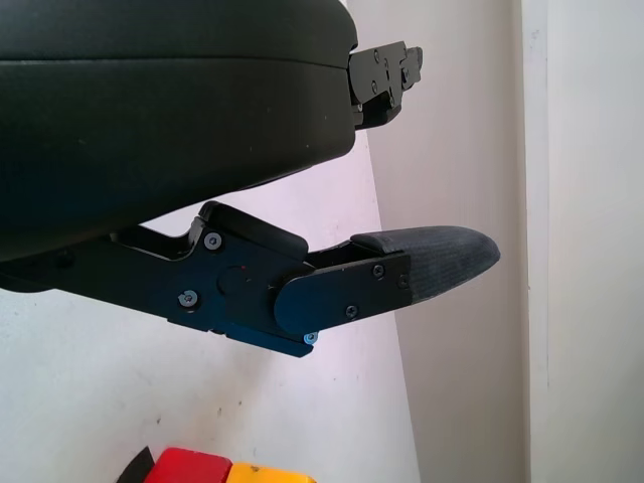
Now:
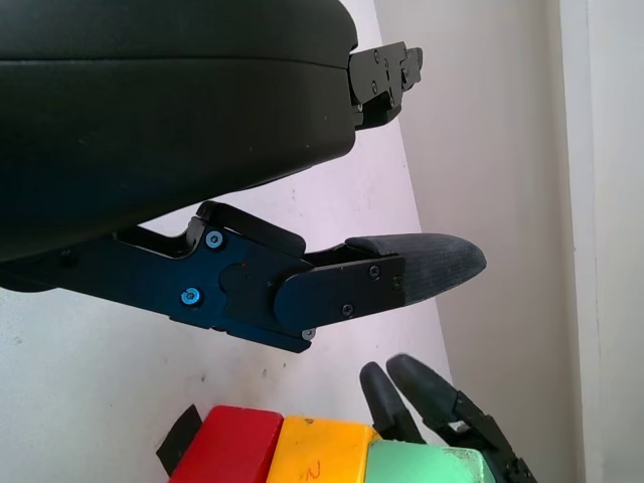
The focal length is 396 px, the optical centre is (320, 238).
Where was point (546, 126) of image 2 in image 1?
[504, 175]
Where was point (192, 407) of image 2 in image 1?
[146, 449]
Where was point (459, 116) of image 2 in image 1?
[425, 159]
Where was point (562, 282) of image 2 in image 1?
[515, 319]
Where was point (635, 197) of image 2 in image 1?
[580, 246]
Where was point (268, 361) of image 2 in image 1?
[223, 401]
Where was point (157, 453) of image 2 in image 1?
out of view
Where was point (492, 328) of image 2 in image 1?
[450, 360]
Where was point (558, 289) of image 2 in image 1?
[511, 326]
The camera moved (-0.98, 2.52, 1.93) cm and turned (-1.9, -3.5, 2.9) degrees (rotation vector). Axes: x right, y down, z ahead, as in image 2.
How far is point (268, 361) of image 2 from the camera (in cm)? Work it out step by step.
Match in image 1: (223, 401)
Lens distortion: small
Without the rotation = (223, 401) rotated by (1.9, 3.5, -2.9) degrees = (257, 388)
Shift in y = 388 - 361 = 27 px
Pixels from centre = 388 - 238 = 150 px
Depth = (focal length × move down - pixels from centre × move ahead) / shift = (396 × 2.52 - 150 × 1.93) / 27 = (997.92 - 289.5) / 27 = 708.42 / 27 = 26.2 cm
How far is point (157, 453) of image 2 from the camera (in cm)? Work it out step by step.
Match in image 1: out of view, so can't triangulate
Depth by eye ≈ 18.2 cm
